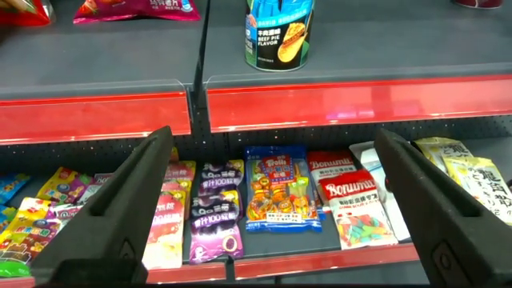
The blue pack seen at (282, 207) is roughly 15.3cm across.
In this photo, of the chip can seen at (278, 18) and the red bag seen at (22, 12), the one closer to the camera is the chip can.
